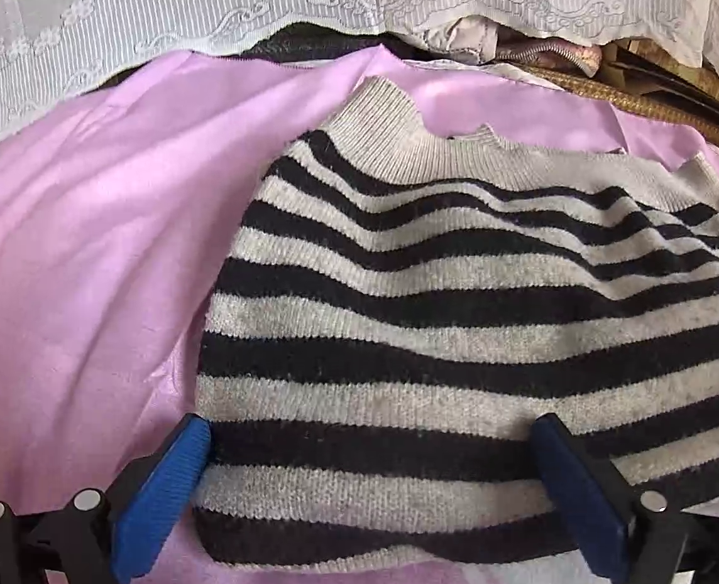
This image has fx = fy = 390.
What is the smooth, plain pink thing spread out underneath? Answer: A pink cloth or sheet
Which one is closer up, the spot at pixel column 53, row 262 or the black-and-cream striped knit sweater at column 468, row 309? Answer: The black-and-cream striped knit sweater at column 468, row 309
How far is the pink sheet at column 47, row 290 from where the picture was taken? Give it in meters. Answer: About 0.15 m
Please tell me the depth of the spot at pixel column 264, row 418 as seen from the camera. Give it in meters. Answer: About 0.11 m
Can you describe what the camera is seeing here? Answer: A knit garment with dark and cream stripes lies on a pink cloth, with a gripper's two blue-padded fingers reaching in from the bottom. Along the top there is white patterned fabric, with some woven and cluttered items partly visible beneath it at the right.
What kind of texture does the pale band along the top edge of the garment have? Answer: Ribbed knit
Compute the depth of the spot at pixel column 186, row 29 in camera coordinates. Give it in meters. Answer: About 0.37 m
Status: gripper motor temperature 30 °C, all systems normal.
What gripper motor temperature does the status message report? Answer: 30 °C
